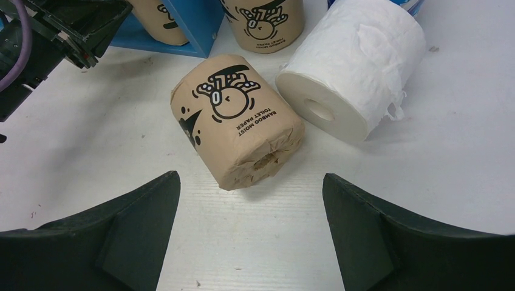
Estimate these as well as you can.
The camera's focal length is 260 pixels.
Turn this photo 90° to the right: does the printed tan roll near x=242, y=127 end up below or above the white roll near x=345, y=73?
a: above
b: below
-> a
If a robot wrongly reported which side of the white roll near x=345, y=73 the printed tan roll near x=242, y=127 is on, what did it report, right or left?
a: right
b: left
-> a
